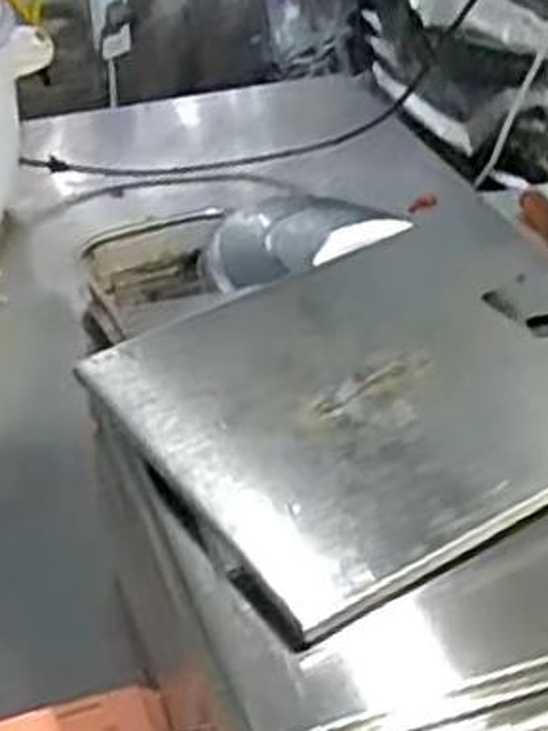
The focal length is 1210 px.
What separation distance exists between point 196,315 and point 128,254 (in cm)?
42.0

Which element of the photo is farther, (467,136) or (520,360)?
(467,136)

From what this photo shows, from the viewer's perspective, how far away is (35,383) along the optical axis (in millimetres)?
1263

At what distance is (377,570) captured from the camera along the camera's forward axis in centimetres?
66.7

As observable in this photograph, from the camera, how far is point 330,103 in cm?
160.8

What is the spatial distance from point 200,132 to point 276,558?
1008mm

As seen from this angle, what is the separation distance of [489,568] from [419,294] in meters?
0.20

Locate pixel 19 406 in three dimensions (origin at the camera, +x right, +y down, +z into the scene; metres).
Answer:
(-0.267, 0.043, 1.273)

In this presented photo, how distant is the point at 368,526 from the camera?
0.69 meters

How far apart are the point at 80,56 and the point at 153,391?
0.98 meters

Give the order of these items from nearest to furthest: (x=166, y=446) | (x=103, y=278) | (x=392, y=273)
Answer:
(x=166, y=446) < (x=392, y=273) < (x=103, y=278)

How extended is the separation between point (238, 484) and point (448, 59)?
907 mm

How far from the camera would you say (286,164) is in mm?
1411

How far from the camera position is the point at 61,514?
1.31 m

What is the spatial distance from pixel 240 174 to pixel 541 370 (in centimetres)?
70.4

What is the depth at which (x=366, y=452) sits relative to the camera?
0.73 metres

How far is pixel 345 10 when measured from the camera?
1.73 m

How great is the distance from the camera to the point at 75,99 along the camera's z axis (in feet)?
5.46

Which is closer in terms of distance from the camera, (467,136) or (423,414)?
(423,414)

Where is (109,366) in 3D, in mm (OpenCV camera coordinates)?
(-108, 0, 797)

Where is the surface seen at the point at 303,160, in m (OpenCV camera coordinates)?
(0.034, -0.238, 1.396)

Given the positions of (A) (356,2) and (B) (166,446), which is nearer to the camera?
(B) (166,446)

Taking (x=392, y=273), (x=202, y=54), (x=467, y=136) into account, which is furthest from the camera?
(x=202, y=54)
